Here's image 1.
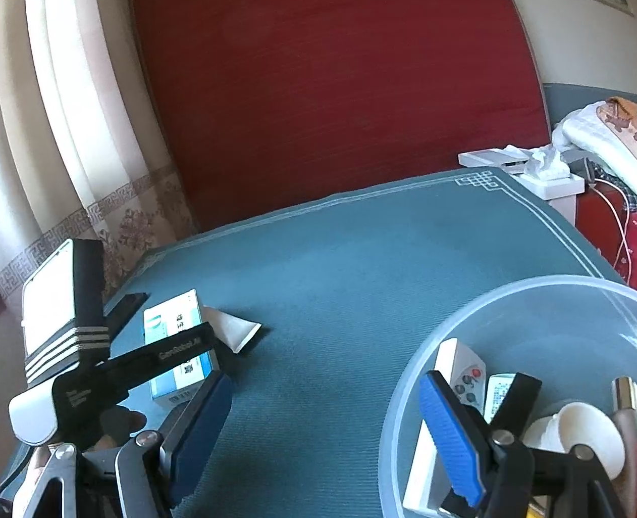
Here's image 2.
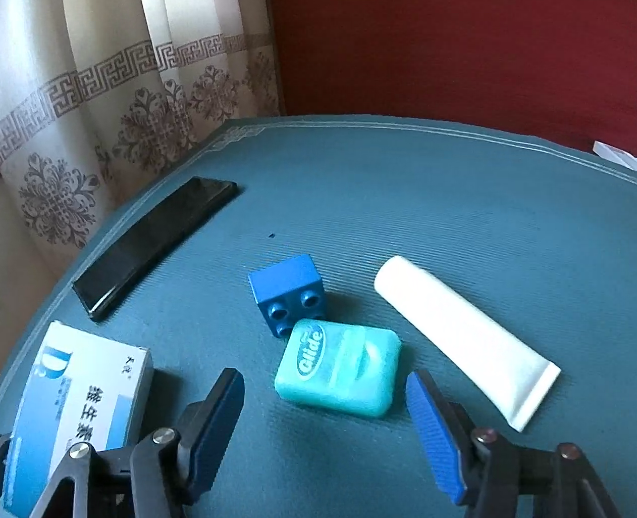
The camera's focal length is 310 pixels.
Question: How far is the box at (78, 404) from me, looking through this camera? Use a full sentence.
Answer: The camera is separated from the box at (78, 404) by 9.9 cm.

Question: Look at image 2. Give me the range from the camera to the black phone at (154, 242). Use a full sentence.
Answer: The black phone at (154, 242) appears at a camera distance of 22.4 cm.

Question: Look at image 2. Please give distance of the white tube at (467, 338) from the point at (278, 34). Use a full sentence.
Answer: The Euclidean distance from the white tube at (467, 338) to the point at (278, 34) measures 112.6 cm.

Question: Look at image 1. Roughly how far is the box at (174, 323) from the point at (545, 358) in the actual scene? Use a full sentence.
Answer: The distance of the box at (174, 323) from the point at (545, 358) is about 31.6 cm.

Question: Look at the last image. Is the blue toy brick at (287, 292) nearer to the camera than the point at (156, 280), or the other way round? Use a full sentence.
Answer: Between the point at (156, 280) and the blue toy brick at (287, 292), the one that comes first in depth is the blue toy brick at (287, 292).

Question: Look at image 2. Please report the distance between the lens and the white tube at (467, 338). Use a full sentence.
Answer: As far as I can tell, the white tube at (467, 338) is 11.9 cm from the camera.

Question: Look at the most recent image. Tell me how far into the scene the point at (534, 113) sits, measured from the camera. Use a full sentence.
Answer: The distance between the camera and the point at (534, 113) comes out to 77.5 cm.

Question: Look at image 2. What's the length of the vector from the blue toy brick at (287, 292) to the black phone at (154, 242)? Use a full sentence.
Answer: The 3D distance between the blue toy brick at (287, 292) and the black phone at (154, 242) comes to 15.1 cm.

